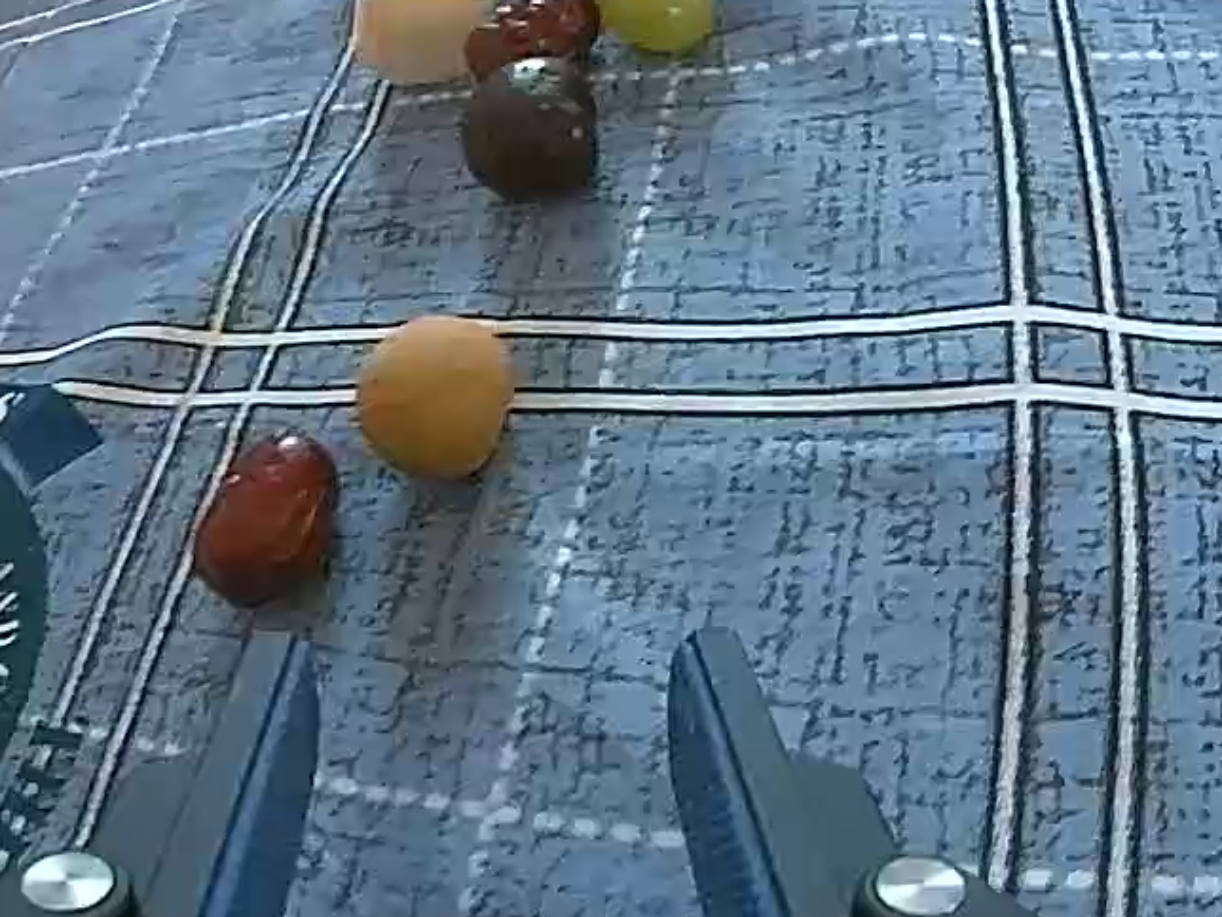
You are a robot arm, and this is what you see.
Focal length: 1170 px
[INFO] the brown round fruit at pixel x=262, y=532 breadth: 21mm.
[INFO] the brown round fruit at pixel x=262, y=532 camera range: 183mm.
